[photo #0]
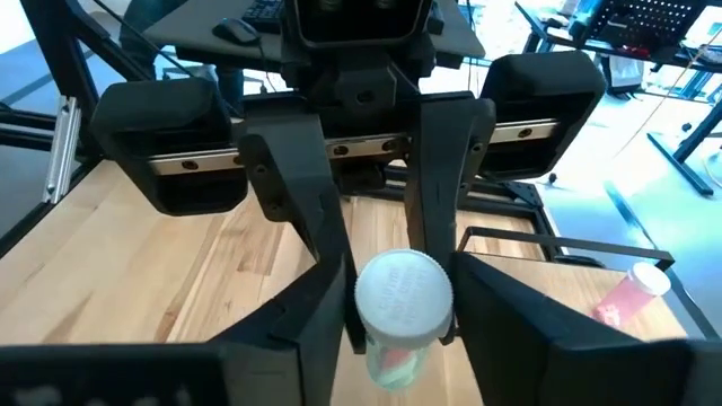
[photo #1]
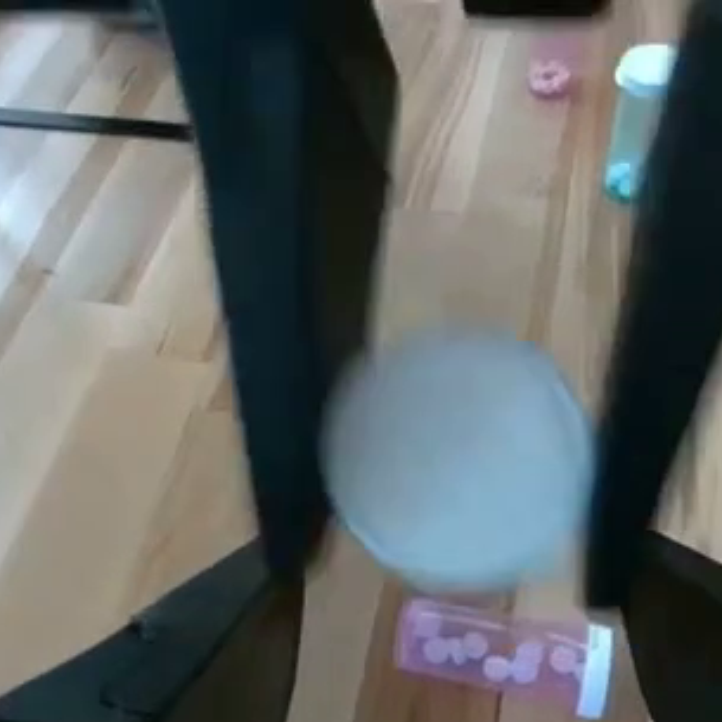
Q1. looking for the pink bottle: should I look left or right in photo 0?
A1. right

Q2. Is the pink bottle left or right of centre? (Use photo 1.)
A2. right

